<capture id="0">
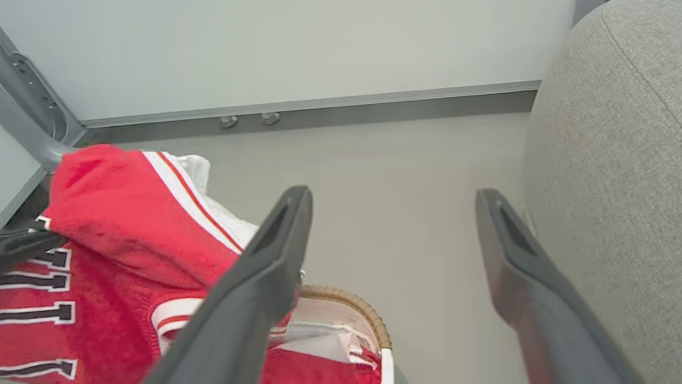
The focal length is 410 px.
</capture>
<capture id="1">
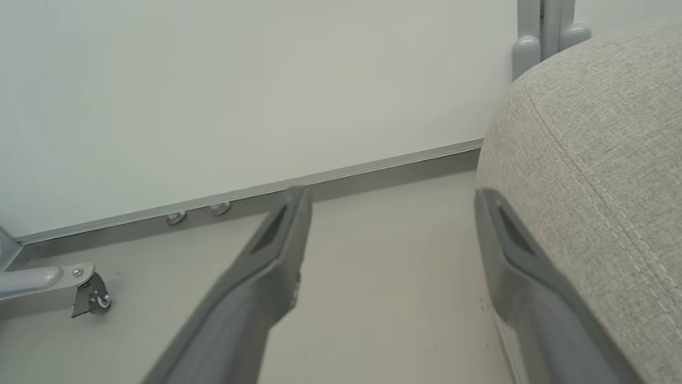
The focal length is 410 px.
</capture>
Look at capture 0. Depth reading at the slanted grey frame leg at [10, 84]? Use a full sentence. As far as I can tell, the slanted grey frame leg at [10, 84] is 719mm from the camera.
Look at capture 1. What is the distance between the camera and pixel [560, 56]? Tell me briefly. Pixel [560, 56] sits 299mm from the camera.
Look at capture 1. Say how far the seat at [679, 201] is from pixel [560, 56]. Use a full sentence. The 3D distance between the seat at [679, 201] and pixel [560, 56] comes to 171mm.
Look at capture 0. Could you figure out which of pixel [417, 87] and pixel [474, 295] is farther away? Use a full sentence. Given pixel [417, 87] and pixel [474, 295], the farther one from the lens is pixel [417, 87].
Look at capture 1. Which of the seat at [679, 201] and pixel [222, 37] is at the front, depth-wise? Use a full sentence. Looking at the seat at [679, 201] and pixel [222, 37], the camera sits closer to the seat at [679, 201].
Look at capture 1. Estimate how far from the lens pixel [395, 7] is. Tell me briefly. In camera coordinates, pixel [395, 7] has a depth of 516mm.
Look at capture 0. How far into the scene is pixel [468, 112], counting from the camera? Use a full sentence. From where the picture was taken, pixel [468, 112] is about 745mm away.
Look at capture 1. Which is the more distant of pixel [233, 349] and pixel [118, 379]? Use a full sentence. Of pixel [233, 349] and pixel [118, 379], the camera is farther from pixel [118, 379].
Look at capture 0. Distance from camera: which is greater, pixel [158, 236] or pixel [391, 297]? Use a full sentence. Checking pixel [158, 236] against pixel [391, 297], the farther from the camera turns out to be pixel [391, 297].
